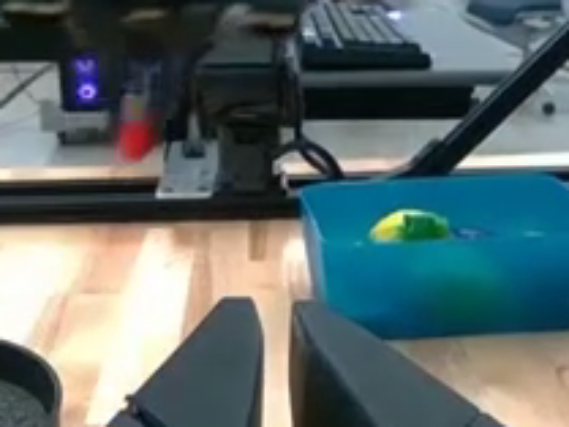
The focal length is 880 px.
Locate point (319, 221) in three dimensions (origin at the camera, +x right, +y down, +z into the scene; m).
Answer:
(0.030, 0.007, 0.811)

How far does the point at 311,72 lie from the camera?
5.276 feet

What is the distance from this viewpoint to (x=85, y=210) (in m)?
0.943

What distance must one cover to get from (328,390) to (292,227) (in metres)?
0.835

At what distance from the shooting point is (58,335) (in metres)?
0.677

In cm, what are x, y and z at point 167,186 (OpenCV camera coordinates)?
(-13.2, -3.1, 97.6)

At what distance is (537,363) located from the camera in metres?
0.648

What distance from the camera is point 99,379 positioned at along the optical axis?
613 mm

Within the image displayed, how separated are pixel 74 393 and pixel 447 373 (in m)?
0.258

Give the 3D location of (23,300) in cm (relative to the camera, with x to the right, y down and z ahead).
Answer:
(-22.4, 7.4, 73.9)

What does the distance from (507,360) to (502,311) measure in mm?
46

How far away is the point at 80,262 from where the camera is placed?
2.703 ft

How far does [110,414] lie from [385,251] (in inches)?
9.07

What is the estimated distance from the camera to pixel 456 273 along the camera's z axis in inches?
26.38

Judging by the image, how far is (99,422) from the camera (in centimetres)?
55.8

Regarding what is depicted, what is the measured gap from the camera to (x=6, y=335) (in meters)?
0.679
